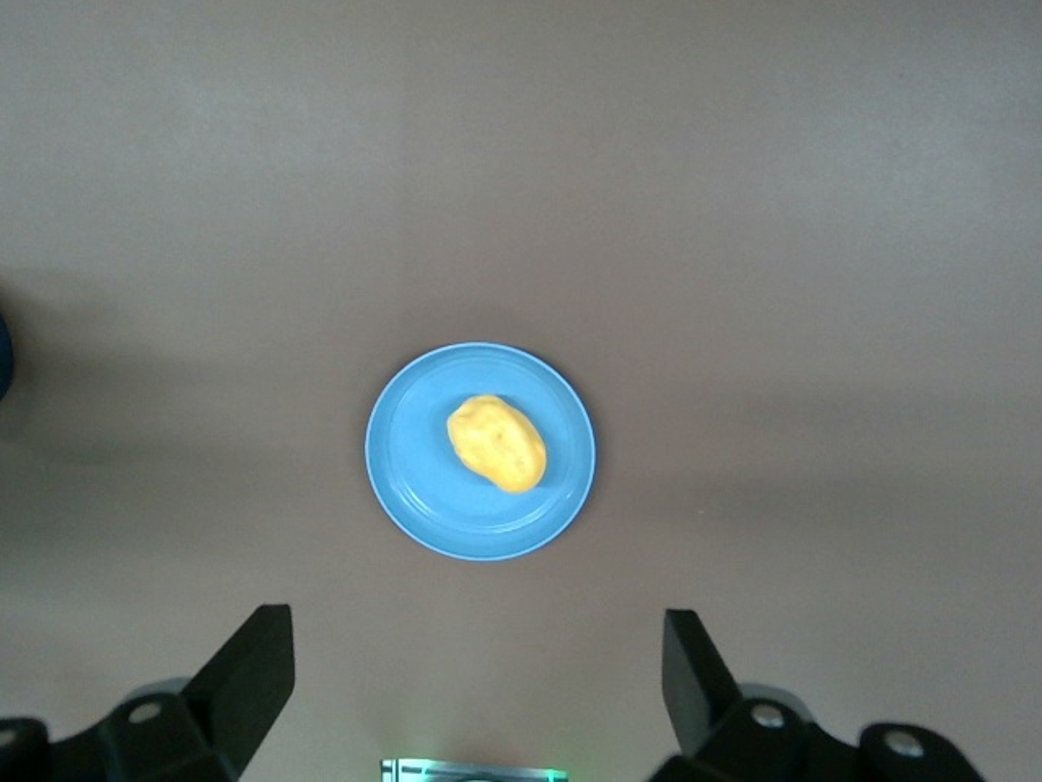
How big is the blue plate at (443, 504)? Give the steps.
Actual span ≈ 19.8 cm
Opposite edges: (367, 451), (595, 451)
Span in the image = 595 - 367 = 228 px
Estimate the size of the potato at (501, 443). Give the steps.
Actual span ≈ 8.8 cm
Opposite edges: (453, 413), (544, 471)
Span in the image = √((544 - 453)² + (471 - 413)²) = 108 px
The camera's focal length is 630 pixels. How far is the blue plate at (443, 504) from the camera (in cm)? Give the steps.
Distance = focal length × actual span / span in the image = 630 × 19.8 / 228 = 54.7 cm
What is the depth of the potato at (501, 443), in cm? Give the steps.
Distance = focal length × actual span / span in the image = 630 × 8.8 / 108 = 51.3 cm
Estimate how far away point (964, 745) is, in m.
0.62
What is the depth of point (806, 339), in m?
0.53
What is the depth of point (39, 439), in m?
0.58
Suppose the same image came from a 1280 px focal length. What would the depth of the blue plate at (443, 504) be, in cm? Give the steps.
Distance = focal length × actual span / span in the image = 1280 × 19.8 / 228 = 111.2 cm
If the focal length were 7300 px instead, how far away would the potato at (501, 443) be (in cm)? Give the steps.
Distance = focal length × actual span / span in the image = 7300 × 8.8 / 108 = 594.8 cm
